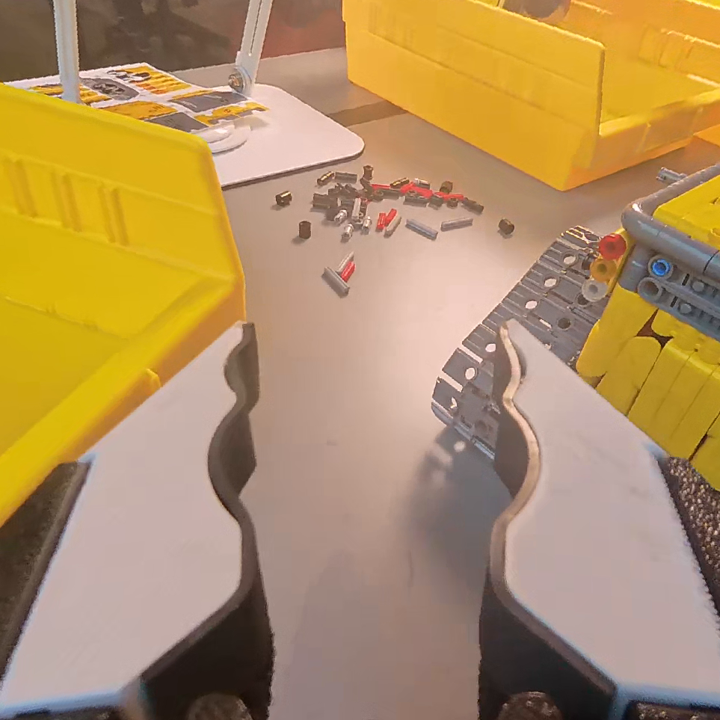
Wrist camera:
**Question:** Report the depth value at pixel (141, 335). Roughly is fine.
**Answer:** roughly 9 inches

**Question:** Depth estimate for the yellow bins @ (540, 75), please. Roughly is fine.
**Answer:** roughly 16 inches

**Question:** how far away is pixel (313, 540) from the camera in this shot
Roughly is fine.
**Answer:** roughly 9 inches

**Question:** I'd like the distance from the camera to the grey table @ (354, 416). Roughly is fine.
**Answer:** roughly 11 inches

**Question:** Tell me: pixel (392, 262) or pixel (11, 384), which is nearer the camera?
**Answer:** pixel (11, 384)

